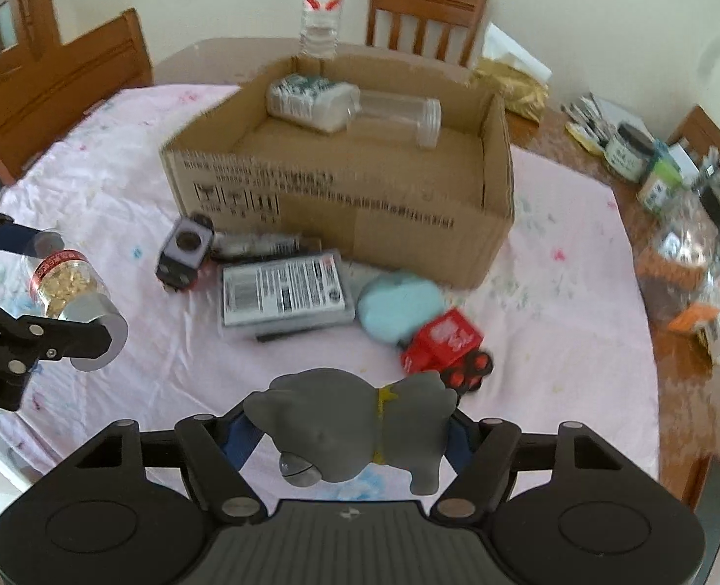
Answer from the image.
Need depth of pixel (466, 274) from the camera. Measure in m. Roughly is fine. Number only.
0.25

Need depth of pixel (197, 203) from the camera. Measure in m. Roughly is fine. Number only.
0.26

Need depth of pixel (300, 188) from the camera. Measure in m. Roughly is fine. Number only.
0.22

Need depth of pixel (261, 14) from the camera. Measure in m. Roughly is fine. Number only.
1.05

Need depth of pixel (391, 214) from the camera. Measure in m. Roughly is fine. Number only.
0.22

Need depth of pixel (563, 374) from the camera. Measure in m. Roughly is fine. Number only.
0.24

